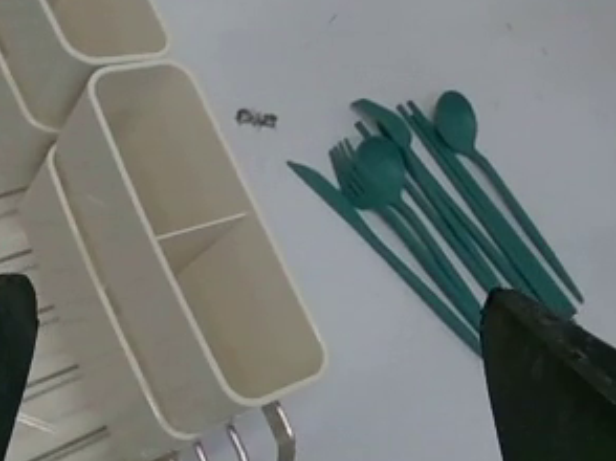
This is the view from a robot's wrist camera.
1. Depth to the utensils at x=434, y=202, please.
56.3 centimeters
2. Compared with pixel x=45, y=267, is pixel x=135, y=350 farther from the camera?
no
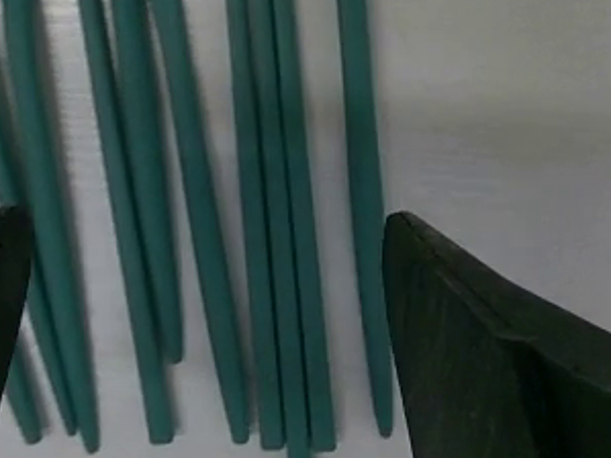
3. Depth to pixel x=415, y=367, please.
12.5 centimeters
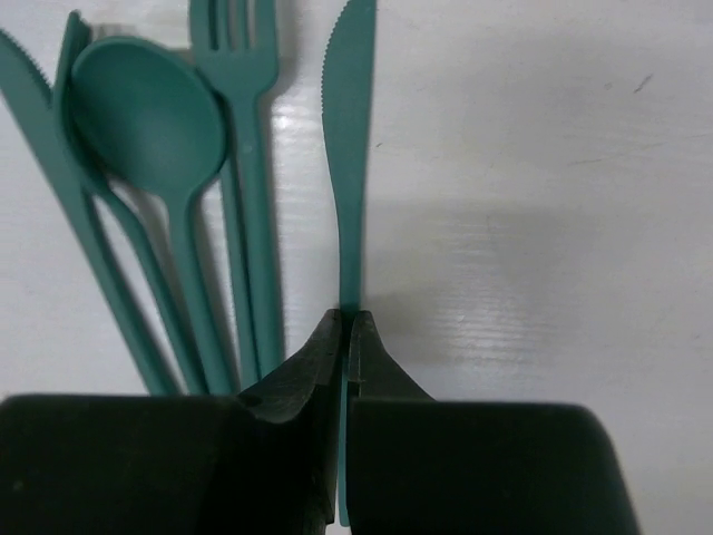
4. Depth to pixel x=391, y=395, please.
7.8 centimeters
